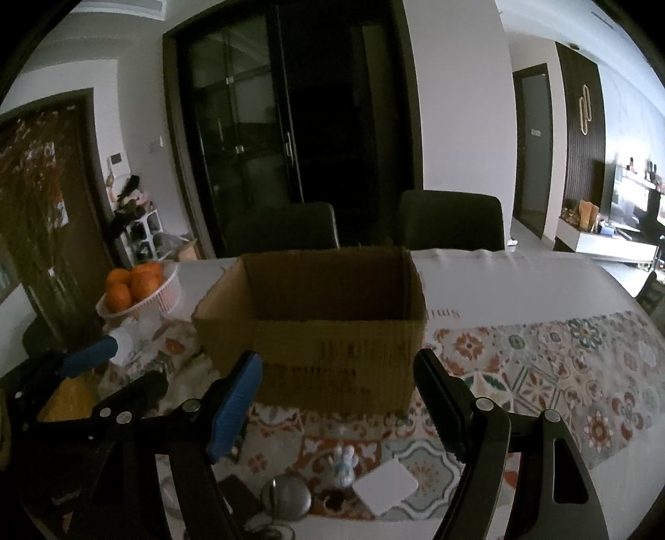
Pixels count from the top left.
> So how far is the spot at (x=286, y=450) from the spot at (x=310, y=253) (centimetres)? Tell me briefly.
approx 24.7 cm
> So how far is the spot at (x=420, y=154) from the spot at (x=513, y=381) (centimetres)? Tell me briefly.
approx 123.6 cm
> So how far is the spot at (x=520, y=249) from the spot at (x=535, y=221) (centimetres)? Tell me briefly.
approx 72.7 cm
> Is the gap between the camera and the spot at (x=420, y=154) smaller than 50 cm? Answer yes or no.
no
